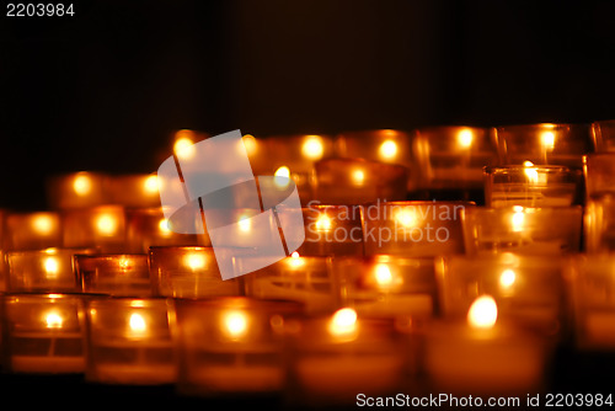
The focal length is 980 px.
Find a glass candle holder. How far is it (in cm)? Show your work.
Position in the image: (231, 346)
Opposite edges: (178, 356), (301, 309)
Size in the image = √((301 - 178)² + (356 - 309)²) = 132 px
True size ≈ 6.4 cm
Depth = focal length · true size / size in the image = 980 · 6.4 / 132 = 47.5 cm
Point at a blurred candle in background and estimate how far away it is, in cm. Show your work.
Position in the image: (450, 163)
Opposite edges: (415, 181), (492, 142)
Size in the image = √((492 - 415)² + (181 - 142)²) = 86 px
True size ≈ 5.8 cm
Depth = focal length · true size / size in the image = 980 · 5.8 / 86 = 66.1 cm
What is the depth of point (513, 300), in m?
0.490
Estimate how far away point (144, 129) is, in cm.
86.8
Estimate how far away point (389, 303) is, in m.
0.509
